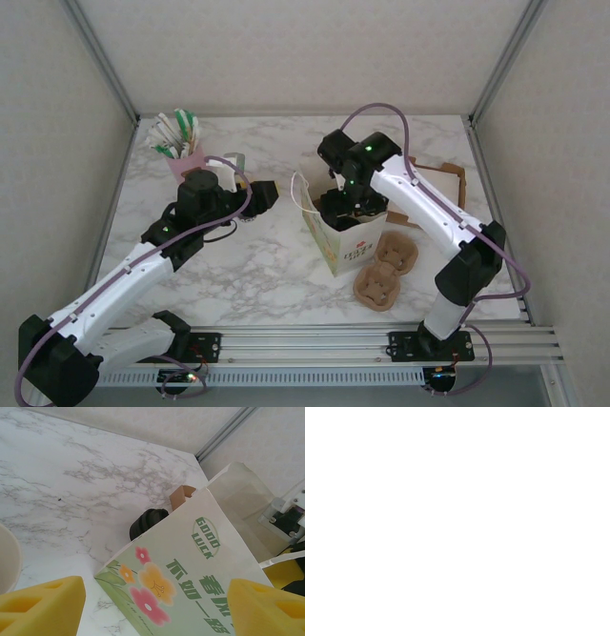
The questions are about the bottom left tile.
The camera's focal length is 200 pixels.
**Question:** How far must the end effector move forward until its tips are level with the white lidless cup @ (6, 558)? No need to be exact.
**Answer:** 0.07m

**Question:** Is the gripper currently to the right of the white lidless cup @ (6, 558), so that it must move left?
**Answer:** Yes

